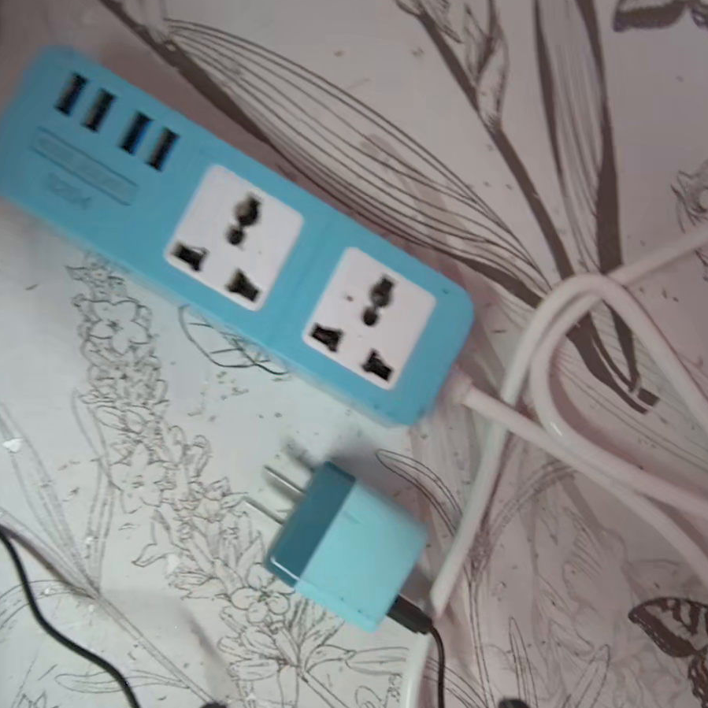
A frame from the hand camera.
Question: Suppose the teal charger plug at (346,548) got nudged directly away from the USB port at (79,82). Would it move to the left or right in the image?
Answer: right

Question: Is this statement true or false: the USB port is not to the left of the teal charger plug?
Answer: false

